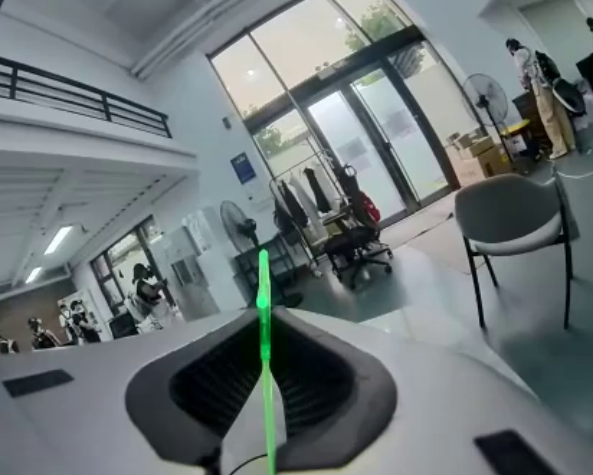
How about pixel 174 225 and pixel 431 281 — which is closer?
pixel 431 281

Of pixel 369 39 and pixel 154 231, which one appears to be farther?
pixel 154 231

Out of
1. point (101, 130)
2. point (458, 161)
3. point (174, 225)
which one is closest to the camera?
point (101, 130)

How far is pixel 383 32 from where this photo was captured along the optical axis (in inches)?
107.34

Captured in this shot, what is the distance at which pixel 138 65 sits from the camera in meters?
2.589

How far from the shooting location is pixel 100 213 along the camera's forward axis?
3119 millimetres

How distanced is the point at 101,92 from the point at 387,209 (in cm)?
460.9

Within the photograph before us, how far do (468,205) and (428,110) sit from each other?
10.356ft

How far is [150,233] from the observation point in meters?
3.902

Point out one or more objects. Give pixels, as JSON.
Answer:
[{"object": "star stick", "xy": [265, 369]}]

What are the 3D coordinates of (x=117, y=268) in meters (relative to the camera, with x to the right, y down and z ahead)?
(-4.204, 0.895, 4.208)

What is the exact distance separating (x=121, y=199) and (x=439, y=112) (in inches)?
223.96

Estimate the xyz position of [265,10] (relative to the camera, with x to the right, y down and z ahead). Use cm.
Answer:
(-44.1, -422.9, 275.1)

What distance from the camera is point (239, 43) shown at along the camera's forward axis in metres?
3.039

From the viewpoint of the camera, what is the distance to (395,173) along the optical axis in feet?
10.502

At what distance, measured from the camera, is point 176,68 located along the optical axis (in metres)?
3.025

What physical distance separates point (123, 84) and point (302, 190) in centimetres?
365.9

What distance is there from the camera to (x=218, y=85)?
303.7cm
